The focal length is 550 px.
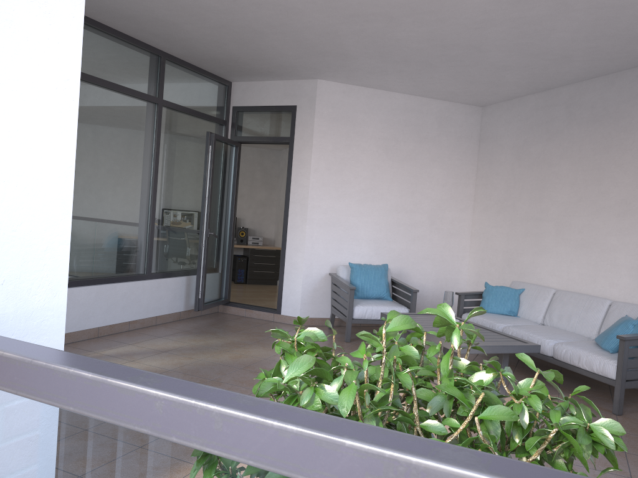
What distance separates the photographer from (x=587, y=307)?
5138mm

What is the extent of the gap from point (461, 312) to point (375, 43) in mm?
2983

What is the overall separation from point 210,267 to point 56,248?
5404mm

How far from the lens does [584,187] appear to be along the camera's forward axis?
555 centimetres

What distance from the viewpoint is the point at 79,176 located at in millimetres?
4959

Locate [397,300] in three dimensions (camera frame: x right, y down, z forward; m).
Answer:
(0.92, 0.73, 6.50)

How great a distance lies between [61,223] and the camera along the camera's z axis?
113 centimetres

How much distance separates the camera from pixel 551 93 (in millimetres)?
6058

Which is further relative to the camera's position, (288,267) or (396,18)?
(288,267)

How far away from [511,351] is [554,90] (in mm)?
3352

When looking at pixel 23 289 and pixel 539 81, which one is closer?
pixel 23 289

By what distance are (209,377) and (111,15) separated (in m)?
3.20

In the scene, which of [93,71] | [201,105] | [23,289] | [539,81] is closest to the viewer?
[23,289]

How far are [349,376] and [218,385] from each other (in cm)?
338

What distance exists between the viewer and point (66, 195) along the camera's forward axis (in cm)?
113

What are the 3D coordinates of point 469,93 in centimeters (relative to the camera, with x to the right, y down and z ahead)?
(178, -172, 652)

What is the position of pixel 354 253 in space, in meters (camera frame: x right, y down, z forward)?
(0.44, 0.17, 6.72)

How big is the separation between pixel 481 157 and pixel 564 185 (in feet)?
4.97

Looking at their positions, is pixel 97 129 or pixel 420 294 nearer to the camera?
pixel 97 129

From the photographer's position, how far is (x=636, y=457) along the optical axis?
3337 millimetres

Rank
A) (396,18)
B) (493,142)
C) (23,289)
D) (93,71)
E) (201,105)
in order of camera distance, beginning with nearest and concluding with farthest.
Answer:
(23,289) < (396,18) < (93,71) < (201,105) < (493,142)

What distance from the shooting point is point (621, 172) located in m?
5.16

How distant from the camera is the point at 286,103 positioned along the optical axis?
659 cm
